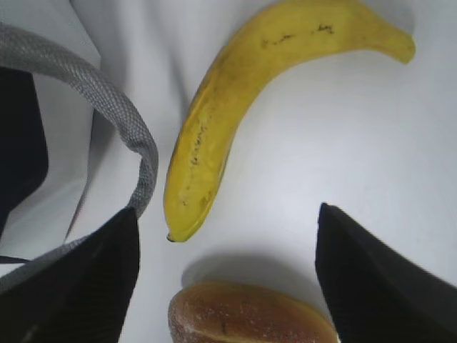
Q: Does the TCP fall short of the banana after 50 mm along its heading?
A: Yes.
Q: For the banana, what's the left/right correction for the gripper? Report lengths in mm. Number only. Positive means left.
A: -7
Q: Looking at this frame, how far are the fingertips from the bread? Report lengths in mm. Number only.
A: 129
